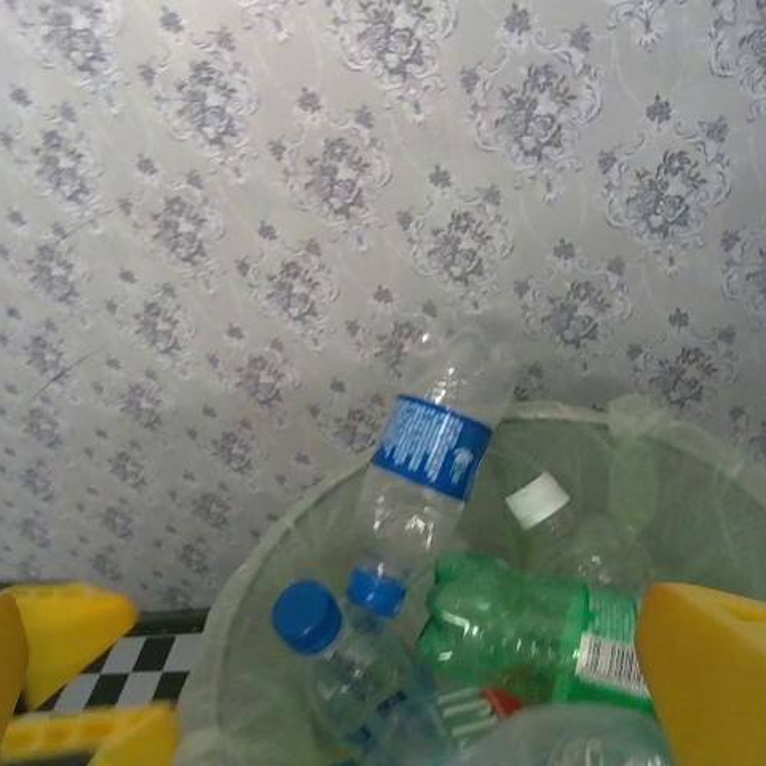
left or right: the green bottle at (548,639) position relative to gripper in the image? right
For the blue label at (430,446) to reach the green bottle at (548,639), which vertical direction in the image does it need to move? down
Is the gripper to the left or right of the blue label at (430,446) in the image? left
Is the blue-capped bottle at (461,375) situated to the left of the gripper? No.
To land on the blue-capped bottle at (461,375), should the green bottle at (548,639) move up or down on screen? up
